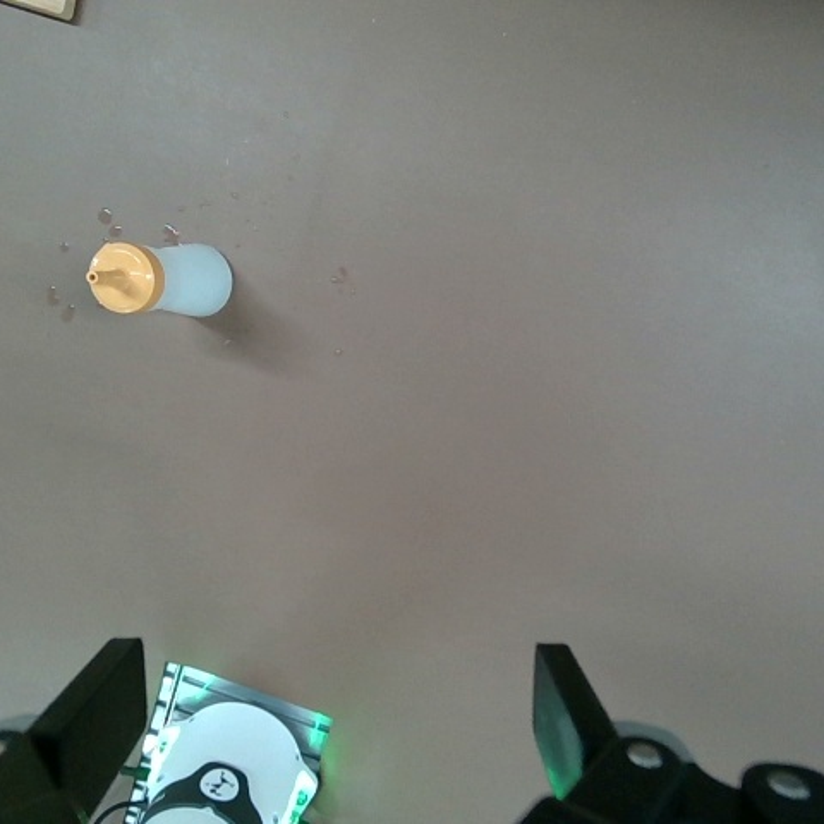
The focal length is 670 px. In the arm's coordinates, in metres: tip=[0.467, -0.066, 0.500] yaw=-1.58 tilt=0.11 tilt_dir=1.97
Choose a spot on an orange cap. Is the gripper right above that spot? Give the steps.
Orange cap: at (127, 275)
Going straight down, the gripper lands at: (425, 393)
Gap right in the image ≈ -0.219 m
Gap up in the image ≈ 0.111 m
Image right, in the arm's axes = (cos(yaw), sin(yaw)) = (cos(-1.58), sin(-1.58)) = (-0.009, -1.000)
Image up, in the arm's axes = (-sin(yaw), cos(yaw)) = (1.000, -0.009)
Move = gap right × image right + gap up × image up = -0.219 × (-0.009, -1.000) + 0.111 × (1.000, -0.009) = (0.113, 0.218) m
New position = tip + move = (0.467, -0.066) + (0.113, 0.218) = (0.580, 0.152) m
Length of the move = √(0.113² + 0.218²) = 0.246 m
Lined up (within 0.02 m)? 0.246 ≥ 0.02, so no
